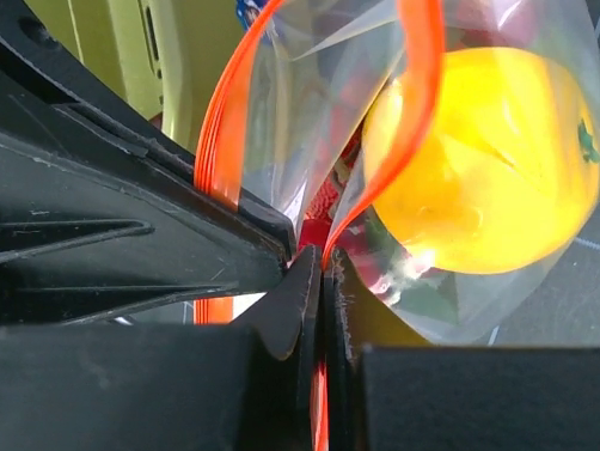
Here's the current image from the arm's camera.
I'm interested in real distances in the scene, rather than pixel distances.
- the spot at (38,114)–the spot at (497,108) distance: 13 cm
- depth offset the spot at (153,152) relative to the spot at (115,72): -36 cm
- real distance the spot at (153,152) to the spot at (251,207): 3 cm
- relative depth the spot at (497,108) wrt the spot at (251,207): 3 cm
